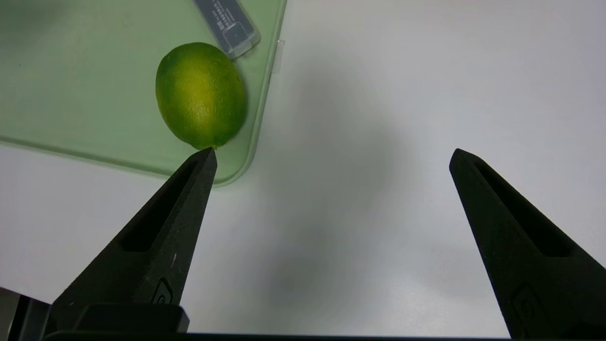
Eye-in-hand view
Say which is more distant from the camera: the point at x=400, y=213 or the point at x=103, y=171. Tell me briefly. The point at x=103, y=171, I'd say.
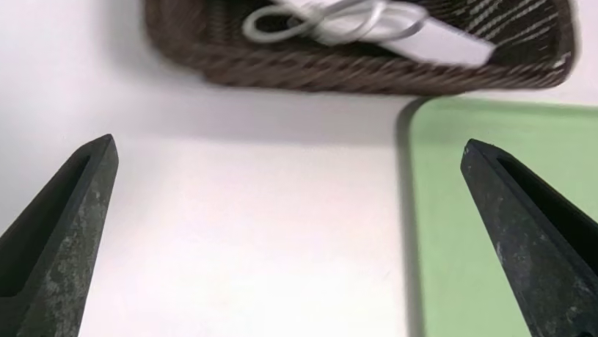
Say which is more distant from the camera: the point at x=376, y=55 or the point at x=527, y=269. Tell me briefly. The point at x=376, y=55, I'd say.
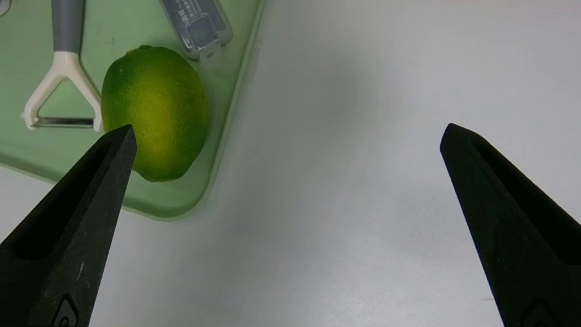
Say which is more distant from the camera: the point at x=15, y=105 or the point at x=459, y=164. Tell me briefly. The point at x=15, y=105, I'd say.
